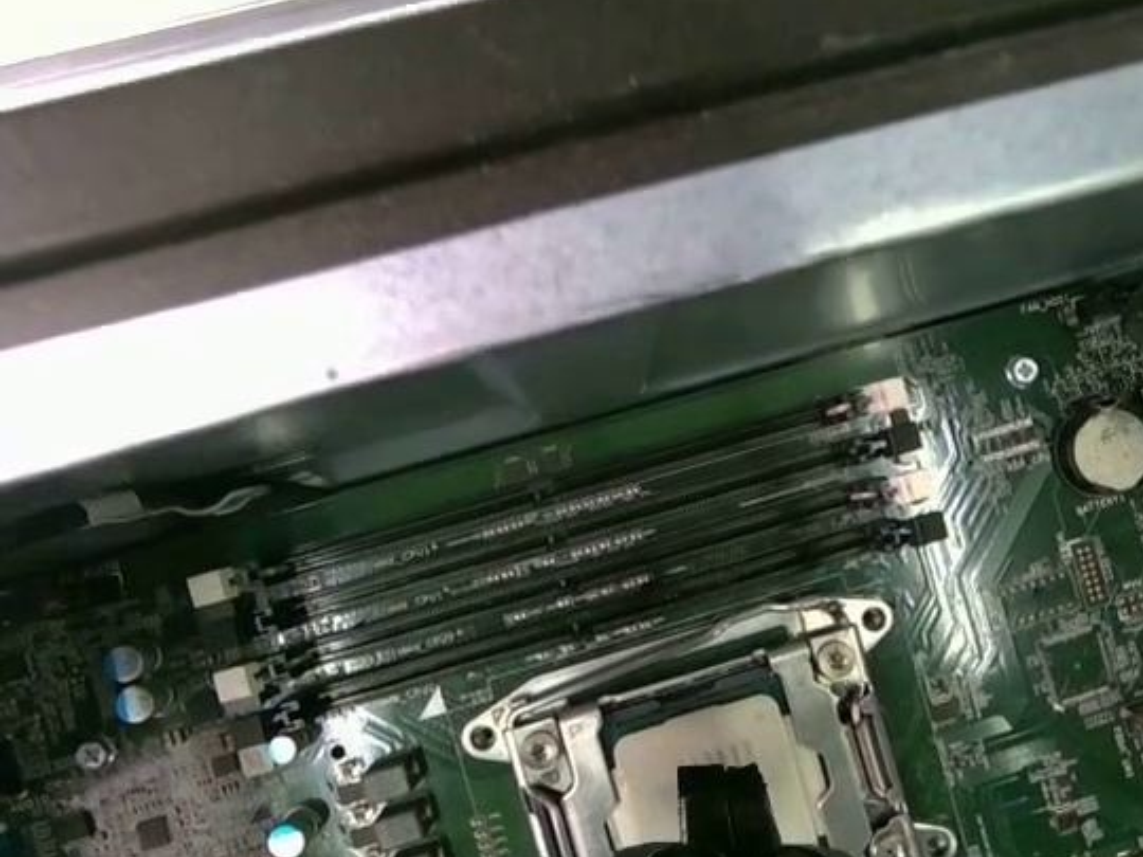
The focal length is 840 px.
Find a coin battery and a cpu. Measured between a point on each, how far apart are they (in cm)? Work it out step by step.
Coin battery: at (1103, 447), depth ≈ 19.8 cm
Cpu: at (638, 771), depth ≈ 18.6 cm
Offset across the image ≈ 13.1 cm
Depth offset = 19.8 - 18.6 = 1.2 cm
Distance = √(offset across the image² + depth offset²) = √(13.1² + 1.2²) = 13.2 cm
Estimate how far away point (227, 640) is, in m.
0.169
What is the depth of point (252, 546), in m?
0.187
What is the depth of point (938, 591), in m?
0.200
